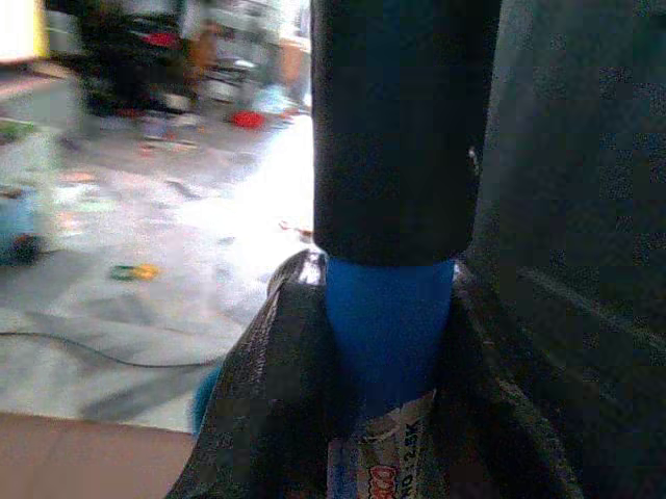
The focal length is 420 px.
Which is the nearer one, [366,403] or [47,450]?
[366,403]

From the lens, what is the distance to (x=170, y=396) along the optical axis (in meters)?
1.018

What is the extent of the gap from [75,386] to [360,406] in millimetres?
1137

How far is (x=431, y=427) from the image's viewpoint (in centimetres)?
7.4

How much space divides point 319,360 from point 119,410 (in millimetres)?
1078

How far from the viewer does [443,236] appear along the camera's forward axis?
60 millimetres

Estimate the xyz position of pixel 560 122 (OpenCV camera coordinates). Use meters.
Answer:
(0.309, -0.169, 0.577)

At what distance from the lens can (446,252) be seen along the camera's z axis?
6.2 centimetres

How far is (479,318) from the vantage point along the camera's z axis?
0.222ft

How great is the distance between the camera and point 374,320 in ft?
0.206

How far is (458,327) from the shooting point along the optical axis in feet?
0.223

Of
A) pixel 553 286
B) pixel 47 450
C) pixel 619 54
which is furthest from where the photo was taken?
pixel 47 450

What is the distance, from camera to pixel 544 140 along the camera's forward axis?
23.46 inches

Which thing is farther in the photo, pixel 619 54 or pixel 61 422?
pixel 61 422

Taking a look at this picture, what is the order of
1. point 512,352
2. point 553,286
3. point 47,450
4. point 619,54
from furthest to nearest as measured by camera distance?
point 47,450 > point 553,286 > point 619,54 > point 512,352

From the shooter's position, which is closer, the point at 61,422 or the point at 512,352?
the point at 512,352

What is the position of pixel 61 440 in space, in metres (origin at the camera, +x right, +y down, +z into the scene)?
(-0.568, 0.406, 0.881)

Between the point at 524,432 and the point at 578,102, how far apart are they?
0.619m

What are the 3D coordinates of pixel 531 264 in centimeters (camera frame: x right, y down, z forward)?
(30.0, 2.9, 64.4)

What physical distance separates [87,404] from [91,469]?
152mm

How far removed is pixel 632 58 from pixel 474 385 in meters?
0.614

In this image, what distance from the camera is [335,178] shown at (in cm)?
6.0

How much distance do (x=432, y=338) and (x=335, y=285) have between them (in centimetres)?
1.7
